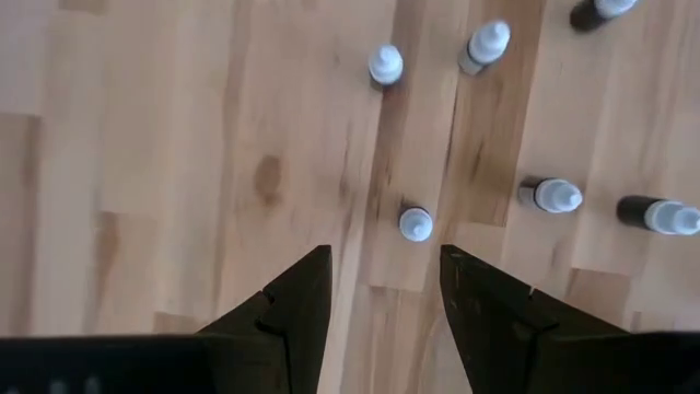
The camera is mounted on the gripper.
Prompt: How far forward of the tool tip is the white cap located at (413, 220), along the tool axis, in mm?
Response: 83mm from the fingertips.

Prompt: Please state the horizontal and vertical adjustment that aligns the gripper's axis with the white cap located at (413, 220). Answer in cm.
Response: Move the gripper 2.0cm to the right and 2.4cm down.

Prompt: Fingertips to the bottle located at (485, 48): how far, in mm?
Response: About 132mm.

